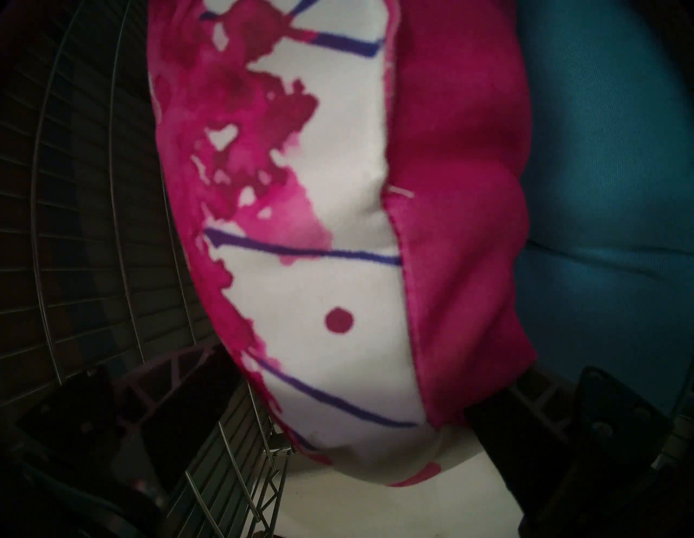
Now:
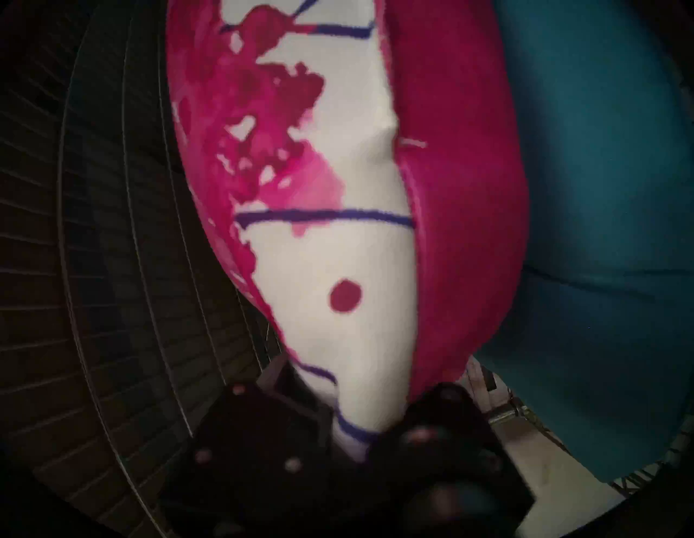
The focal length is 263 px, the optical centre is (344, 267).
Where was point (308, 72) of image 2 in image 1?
moved
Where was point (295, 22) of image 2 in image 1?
moved
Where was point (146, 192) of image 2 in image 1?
[130, 130]
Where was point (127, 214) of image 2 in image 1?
[107, 149]
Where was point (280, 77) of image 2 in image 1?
moved
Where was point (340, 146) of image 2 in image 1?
moved
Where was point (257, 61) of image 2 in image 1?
moved
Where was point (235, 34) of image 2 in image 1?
moved
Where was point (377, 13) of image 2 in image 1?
moved
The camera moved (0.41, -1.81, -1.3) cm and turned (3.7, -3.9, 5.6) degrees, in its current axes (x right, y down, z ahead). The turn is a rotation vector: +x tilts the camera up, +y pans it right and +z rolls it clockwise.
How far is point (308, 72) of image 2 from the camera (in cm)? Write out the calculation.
In image 1: it moved, so can't triangulate
Depth ≈ 4.4 cm
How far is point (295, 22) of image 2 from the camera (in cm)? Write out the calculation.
In image 1: it moved, so can't triangulate
Depth ≈ 4.2 cm
